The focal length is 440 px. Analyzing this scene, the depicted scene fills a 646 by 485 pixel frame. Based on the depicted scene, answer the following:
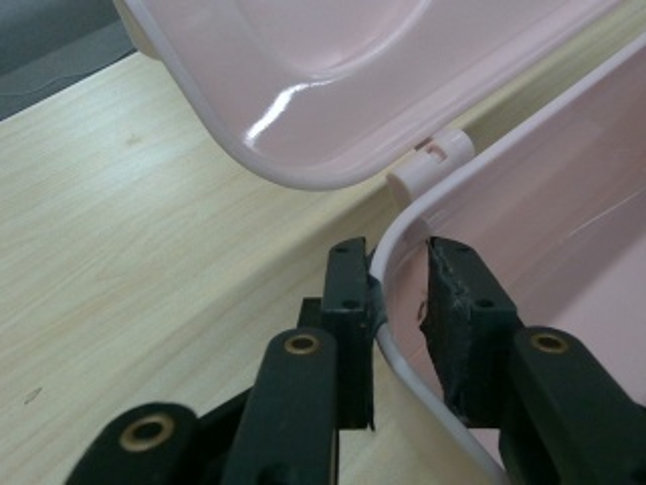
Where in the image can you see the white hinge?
(431, 168)

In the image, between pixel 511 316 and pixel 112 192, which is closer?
pixel 511 316

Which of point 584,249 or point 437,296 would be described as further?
point 584,249

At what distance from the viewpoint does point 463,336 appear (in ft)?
0.248

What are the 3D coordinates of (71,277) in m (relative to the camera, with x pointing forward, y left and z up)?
(0.258, 0.140, -0.020)

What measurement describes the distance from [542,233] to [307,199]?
129 millimetres

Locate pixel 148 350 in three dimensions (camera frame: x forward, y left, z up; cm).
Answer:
(22.8, 8.7, -5.4)

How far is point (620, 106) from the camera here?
14.7 cm

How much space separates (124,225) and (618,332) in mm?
271

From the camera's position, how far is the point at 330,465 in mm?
49

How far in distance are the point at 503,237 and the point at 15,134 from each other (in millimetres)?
335

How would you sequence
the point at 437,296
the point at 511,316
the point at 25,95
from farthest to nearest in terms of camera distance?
the point at 25,95 → the point at 437,296 → the point at 511,316

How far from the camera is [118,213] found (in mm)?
276

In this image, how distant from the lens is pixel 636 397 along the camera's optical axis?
0.574 ft

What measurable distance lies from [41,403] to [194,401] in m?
0.077

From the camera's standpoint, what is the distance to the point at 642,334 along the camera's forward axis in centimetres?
18.7

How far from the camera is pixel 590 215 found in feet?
0.702

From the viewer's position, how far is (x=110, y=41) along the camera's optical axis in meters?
1.430
